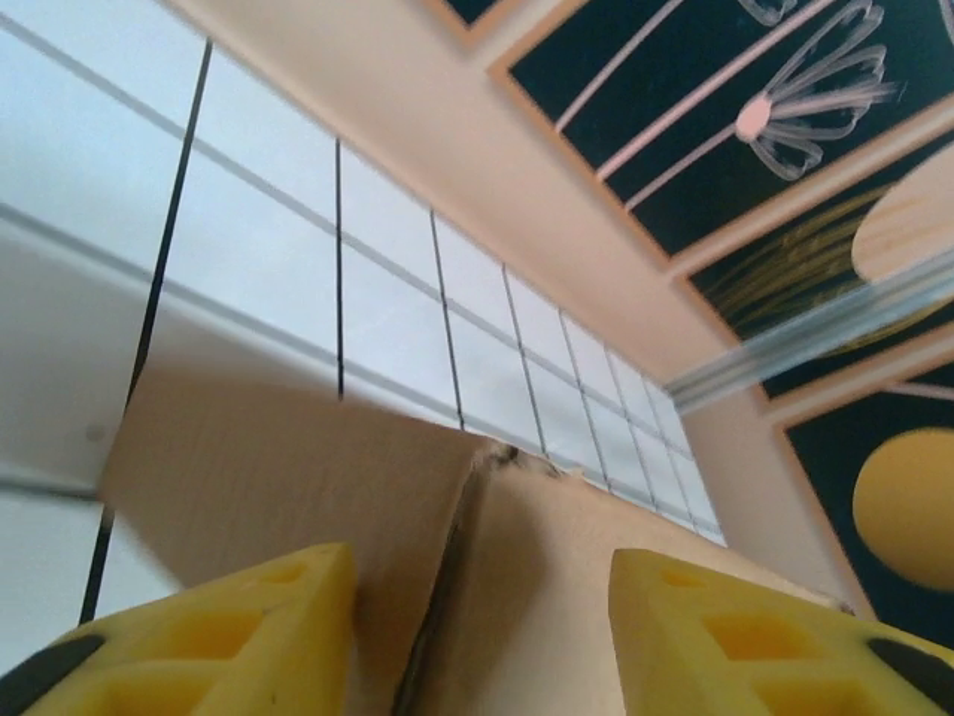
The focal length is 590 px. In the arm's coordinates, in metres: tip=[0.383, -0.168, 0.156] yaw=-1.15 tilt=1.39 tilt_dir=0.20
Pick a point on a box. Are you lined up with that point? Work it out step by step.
Box: pixel (485, 545)
Spot straight below the gripper: (483, 576)
Gap right in the picture ≈ -0.003 m
Gap up in the picture ≈ 0.003 m
Picture right, in the arm's axes = (cos(yaw), sin(yaw)) = (cos(-1.15), sin(-1.15)) = (0.408, -0.913)
Picture up, in the arm's axes = (-sin(yaw), cos(yaw)) = (0.913, 0.408)
Move = gap right × picture right + gap up × picture up = -0.003 × (0.408, -0.913) + 0.003 × (0.913, 0.408) = (0.002, 0.004) m
New position = tip + move = (0.383, -0.168) + (0.002, 0.004) = (0.385, -0.164) m
Length of the move = √(0.002² + 0.004²) = 0.004 m
Lined up (within 0.02 m)? 0.004 < 0.02, so yes
